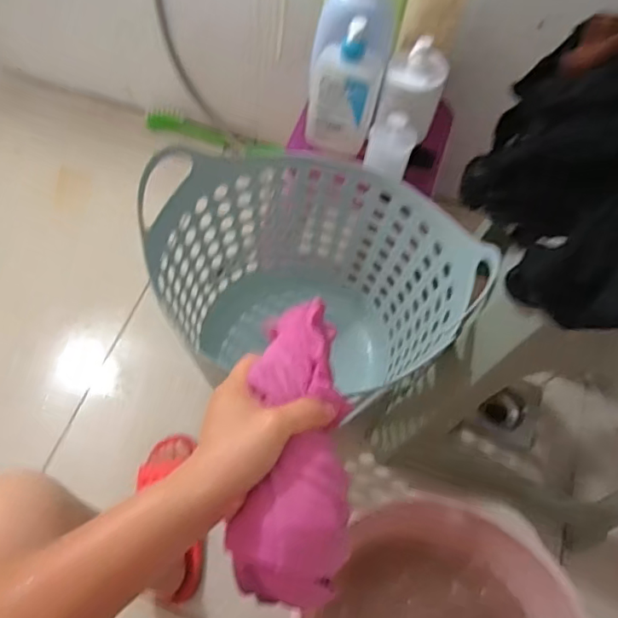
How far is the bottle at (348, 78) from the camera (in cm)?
76.9
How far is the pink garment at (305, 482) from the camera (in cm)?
41.5
